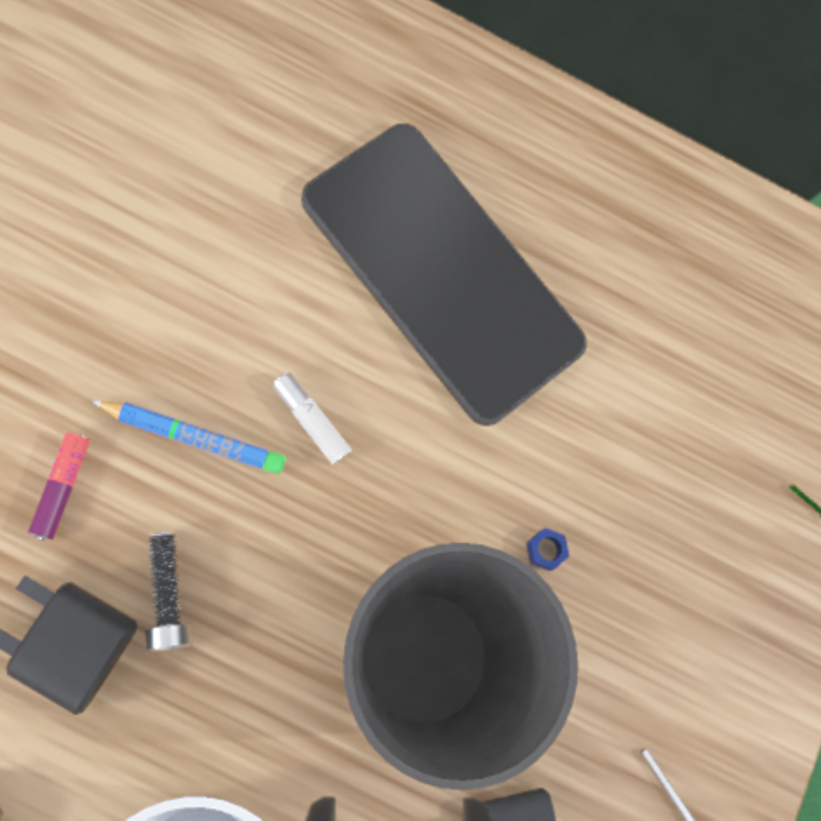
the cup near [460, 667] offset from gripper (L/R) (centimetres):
right by 2.4
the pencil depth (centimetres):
42.8
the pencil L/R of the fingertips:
left
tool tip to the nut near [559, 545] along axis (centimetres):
30.8
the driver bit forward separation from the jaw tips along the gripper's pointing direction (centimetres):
26.6
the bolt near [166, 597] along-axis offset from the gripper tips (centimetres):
26.8
